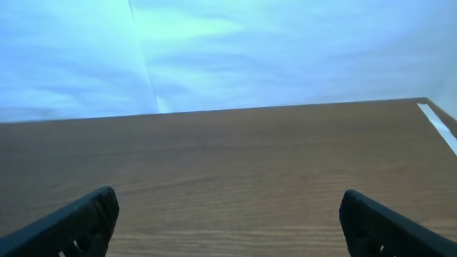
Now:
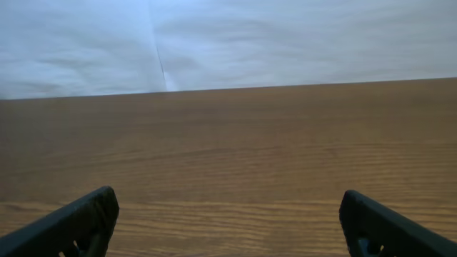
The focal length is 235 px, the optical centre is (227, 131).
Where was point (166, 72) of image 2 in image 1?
[157, 97]
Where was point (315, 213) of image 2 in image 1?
[288, 237]
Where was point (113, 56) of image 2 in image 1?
[108, 84]
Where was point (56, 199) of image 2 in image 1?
hidden
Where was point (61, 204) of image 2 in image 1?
hidden
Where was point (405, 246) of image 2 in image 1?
on the gripper
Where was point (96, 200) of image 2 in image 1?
on the gripper
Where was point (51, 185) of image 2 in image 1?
hidden
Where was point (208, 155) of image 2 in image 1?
[201, 184]
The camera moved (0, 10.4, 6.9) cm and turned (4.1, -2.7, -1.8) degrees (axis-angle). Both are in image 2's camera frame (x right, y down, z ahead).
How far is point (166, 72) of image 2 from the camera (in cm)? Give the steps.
In image 1: (157, 97)
Lens distortion: small
Corrected for the turn = (157, 97) rotated by (-4.1, 2.7, 1.8) degrees = (170, 112)
Shift in y = 112 − 72 = 40 px
Pixels from centre = 112 − 131 = -19 px
Depth = (focal length × move down − pixels from centre × move ahead) ÷ shift = (235 × 10.4 − (-19) × 6.9) ÷ 40 = (2444 − (-131.1)) ÷ 40 = 2575.1 ÷ 40 = 64.4 cm
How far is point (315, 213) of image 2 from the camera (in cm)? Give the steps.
In image 1: (288, 237)
Lens distortion: small
Corrected for the turn = (288, 237) rotated by (-4.1, 2.7, 1.8) degrees = (299, 262)
Shift in y = 262 − 213 = 49 px
Pixels from centre = 262 − 131 = 131 px
Depth = (focal length × move down − pixels from centre × move ahead) ÷ shift = (235 × 10.4 − 131 × 6.9) ÷ 49 = (2444 − 903.9) ÷ 49 = 1540.1 ÷ 49 = 31.4 cm
